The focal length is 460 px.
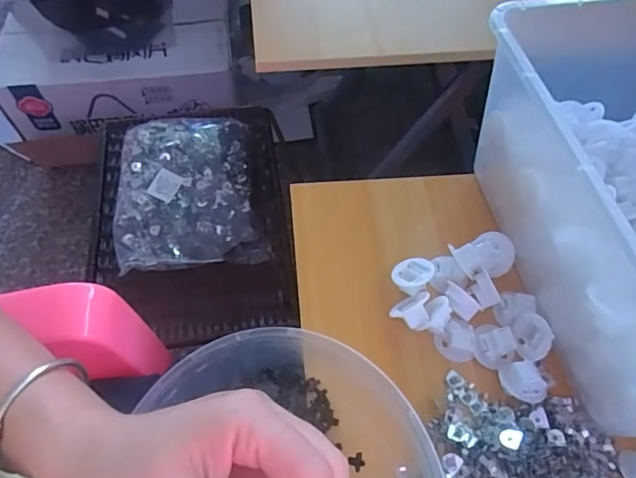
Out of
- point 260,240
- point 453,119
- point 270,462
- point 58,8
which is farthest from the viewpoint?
point 58,8

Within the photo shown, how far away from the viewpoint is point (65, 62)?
0.924m

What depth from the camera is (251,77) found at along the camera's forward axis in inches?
46.72

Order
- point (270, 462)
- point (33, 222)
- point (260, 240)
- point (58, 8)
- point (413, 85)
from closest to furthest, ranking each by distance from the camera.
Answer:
point (270, 462) → point (260, 240) → point (58, 8) → point (33, 222) → point (413, 85)

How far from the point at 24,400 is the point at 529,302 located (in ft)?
1.077

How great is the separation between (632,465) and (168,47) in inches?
38.13

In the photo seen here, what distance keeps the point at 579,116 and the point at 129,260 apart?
478 millimetres

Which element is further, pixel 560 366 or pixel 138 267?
pixel 138 267

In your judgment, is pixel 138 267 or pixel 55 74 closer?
pixel 138 267

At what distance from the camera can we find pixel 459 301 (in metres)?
0.342

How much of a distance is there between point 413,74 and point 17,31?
85.1 centimetres

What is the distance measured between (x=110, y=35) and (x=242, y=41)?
543 millimetres

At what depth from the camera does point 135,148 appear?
595 mm

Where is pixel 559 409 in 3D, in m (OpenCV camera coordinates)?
(0.170, 0.120, 0.326)

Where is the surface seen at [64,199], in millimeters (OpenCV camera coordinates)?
(-549, -86, 1004)

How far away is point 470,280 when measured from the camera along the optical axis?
0.367m

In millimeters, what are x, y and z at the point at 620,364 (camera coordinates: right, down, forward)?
(186, 77, 284)

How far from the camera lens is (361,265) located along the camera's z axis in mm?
407

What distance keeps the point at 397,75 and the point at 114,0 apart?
0.619 metres

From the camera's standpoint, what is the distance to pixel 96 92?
907mm

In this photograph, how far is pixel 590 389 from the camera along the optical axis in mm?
317

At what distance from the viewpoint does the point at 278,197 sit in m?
0.618
